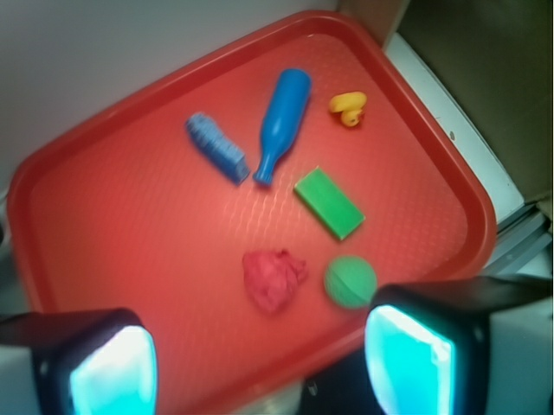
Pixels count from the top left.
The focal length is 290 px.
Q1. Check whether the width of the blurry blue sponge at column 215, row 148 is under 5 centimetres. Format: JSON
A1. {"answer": true}

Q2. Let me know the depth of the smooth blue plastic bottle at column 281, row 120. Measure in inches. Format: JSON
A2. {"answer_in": 10}

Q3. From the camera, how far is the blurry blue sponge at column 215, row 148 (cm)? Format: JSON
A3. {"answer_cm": 27}

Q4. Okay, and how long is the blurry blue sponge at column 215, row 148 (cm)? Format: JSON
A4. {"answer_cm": 8}

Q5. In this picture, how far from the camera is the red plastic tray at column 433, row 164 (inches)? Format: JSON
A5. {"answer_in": 11}

